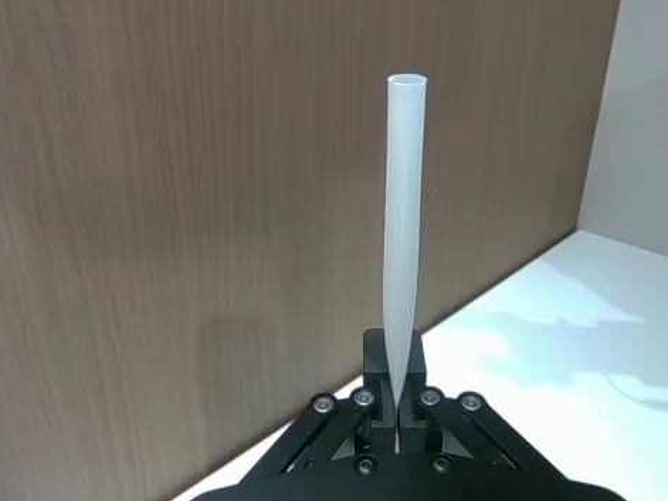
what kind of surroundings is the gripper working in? it's over a bright white surface next to a brown wood-grain panel.
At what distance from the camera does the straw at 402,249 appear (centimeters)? 14.5 cm
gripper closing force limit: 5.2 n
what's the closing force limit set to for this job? the closing force limit is 5.2 n.
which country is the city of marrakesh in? marrakesh is in morocco.
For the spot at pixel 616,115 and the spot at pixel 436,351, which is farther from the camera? the spot at pixel 616,115
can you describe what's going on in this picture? a black gripper is pinching the bottom of a whitish, hollow tube that stands upright. behind it there's a brown wood-grain panel, with a white surface and a pale wall off to the right. some soft shadows fall across the white surface.
